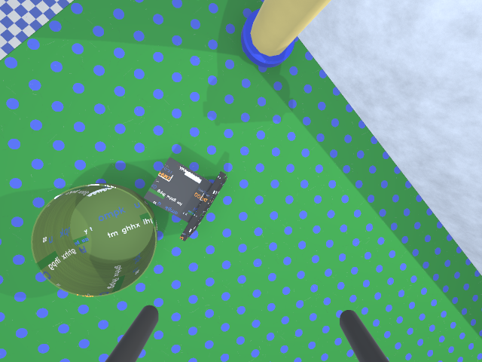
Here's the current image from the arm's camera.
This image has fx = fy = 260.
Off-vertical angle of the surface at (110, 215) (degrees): 90 deg
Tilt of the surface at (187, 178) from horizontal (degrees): 0 deg
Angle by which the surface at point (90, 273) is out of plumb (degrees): 10 deg
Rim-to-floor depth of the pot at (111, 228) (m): 0.082 m
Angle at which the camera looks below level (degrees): 77 deg
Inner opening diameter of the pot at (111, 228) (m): 0.144 m
